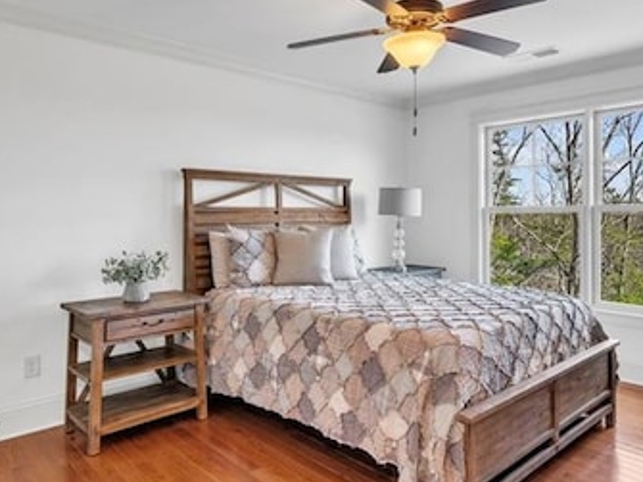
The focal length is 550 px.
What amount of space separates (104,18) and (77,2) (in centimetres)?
24

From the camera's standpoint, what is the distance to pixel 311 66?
14.0 ft

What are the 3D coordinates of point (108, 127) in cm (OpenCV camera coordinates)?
(-138, -74, 360)

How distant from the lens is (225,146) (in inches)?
165

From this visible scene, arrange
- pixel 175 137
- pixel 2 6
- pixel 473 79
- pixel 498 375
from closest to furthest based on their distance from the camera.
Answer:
pixel 498 375 < pixel 2 6 < pixel 175 137 < pixel 473 79

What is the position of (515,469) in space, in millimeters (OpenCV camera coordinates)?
(894, 1042, 2528)

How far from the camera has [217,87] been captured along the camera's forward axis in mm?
4135

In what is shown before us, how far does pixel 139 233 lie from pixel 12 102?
1079 millimetres

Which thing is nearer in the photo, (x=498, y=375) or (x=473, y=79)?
(x=498, y=375)

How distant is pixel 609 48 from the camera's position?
148 inches

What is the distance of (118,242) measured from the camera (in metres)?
3.67

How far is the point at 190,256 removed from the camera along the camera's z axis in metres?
3.94

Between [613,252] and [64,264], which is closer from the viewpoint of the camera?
[64,264]

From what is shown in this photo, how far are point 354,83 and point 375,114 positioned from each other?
0.62 metres

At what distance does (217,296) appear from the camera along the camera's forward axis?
144 inches

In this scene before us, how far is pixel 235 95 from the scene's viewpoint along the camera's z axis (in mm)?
4245

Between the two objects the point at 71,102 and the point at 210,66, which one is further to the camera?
the point at 210,66

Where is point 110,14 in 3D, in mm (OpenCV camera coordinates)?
(-1232, -1334, 3222)

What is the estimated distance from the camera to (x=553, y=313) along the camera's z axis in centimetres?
293

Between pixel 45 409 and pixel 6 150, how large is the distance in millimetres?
1546

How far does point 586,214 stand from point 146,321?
11.1ft

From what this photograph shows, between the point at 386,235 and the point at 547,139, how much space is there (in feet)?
5.80

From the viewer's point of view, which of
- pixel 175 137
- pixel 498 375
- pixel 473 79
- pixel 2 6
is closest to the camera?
pixel 498 375
